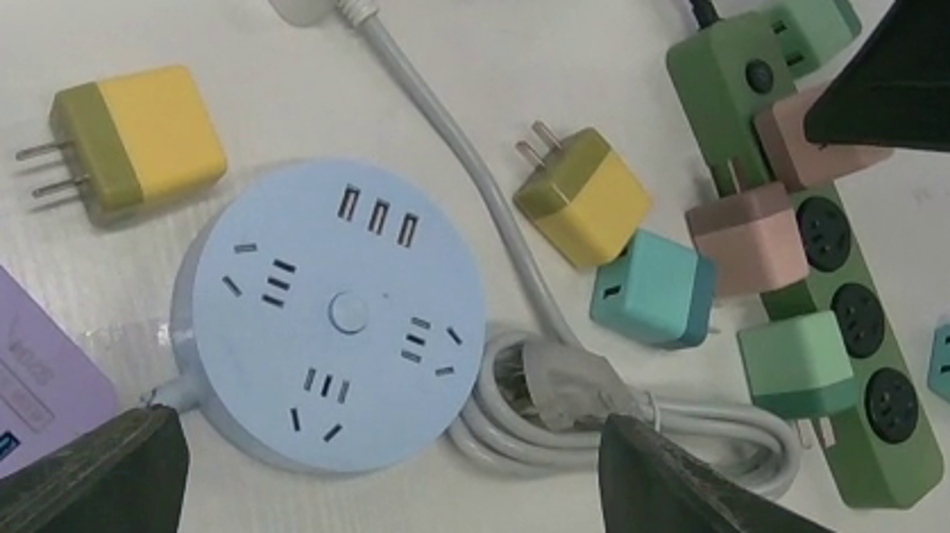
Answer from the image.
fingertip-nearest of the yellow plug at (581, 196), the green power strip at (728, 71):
The yellow plug
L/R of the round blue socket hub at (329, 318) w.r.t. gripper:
Left
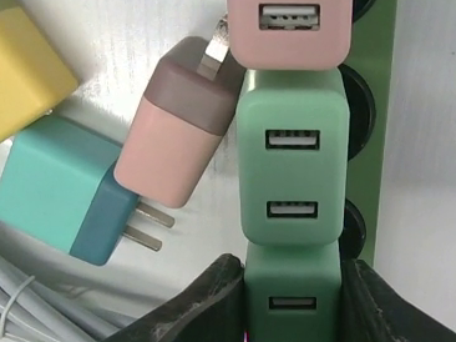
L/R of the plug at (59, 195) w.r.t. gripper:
Left
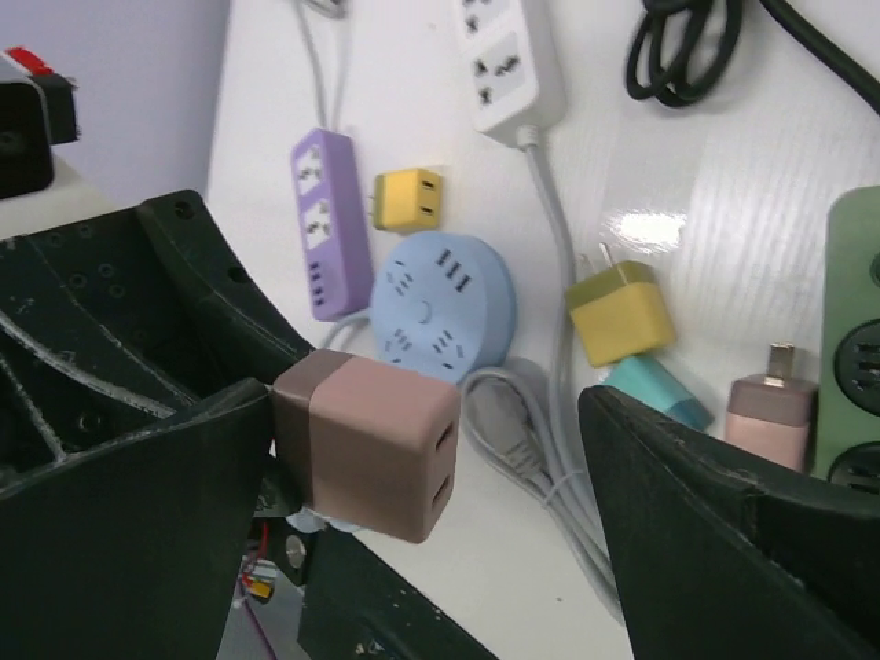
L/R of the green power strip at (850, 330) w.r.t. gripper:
Right
